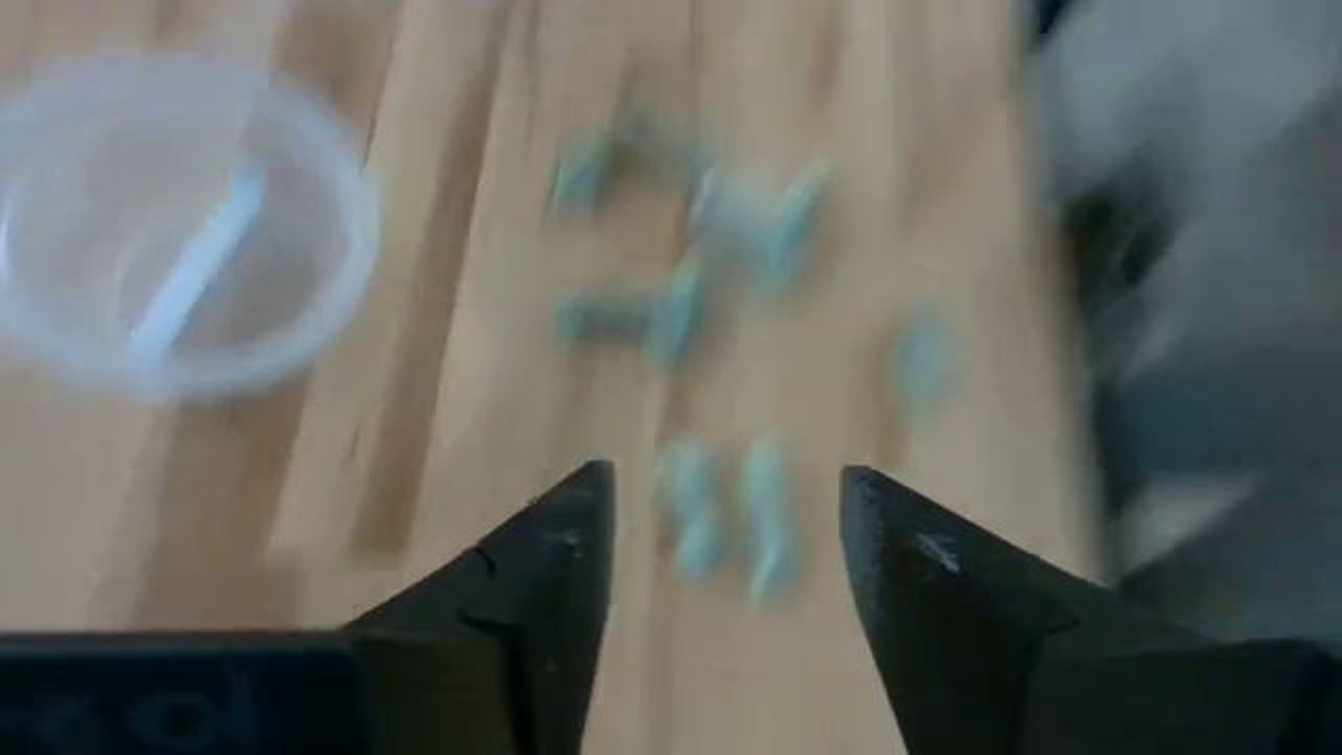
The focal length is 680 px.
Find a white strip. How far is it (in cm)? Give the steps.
Pixel: (206, 252)
Edges: (140, 354), (261, 171)
Size in pixels = sqrt((261 - 140)^2 + (354 - 171)^2) = 219 px
True size: about 7.8 cm
Distance from the camera = focal length * true size / size in pixels = 680 * 7.8 / 219 = 24.2 cm
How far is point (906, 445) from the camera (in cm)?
30.8
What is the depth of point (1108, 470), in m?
0.344
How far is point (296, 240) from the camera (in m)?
0.250
